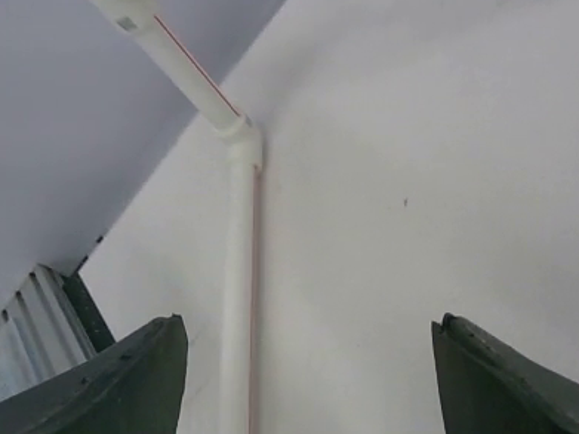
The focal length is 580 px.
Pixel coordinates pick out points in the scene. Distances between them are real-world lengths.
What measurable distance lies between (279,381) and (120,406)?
1.141ft

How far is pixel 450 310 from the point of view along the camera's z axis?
37.4 centimetres

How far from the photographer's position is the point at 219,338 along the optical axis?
48.5cm

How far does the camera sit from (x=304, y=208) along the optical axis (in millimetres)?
491

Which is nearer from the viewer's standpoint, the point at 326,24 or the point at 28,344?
the point at 326,24

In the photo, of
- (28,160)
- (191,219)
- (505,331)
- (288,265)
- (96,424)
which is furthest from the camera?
(28,160)

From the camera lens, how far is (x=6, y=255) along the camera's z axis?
67.6 centimetres

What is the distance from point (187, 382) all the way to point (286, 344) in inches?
4.13

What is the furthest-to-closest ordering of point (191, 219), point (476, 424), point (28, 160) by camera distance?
1. point (28, 160)
2. point (191, 219)
3. point (476, 424)

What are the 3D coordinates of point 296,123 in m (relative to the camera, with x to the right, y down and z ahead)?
(0.007, -0.085, 0.542)

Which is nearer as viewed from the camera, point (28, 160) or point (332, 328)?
point (332, 328)

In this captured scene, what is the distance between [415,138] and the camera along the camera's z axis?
0.452m

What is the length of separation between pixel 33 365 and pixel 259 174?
0.328 meters

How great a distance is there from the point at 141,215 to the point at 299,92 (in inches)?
8.49

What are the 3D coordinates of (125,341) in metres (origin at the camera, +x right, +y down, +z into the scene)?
(-0.035, 0.026, 0.122)

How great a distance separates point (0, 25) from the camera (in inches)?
22.25

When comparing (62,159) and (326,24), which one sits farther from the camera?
(62,159)

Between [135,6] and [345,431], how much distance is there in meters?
0.317

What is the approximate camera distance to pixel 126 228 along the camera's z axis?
633 millimetres

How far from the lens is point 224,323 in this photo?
17.82 inches

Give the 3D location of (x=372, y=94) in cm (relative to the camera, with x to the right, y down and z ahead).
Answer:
(7.1, -10.4, 50.1)

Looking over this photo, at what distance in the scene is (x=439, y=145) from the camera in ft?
1.431

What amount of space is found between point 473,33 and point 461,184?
0.136 metres
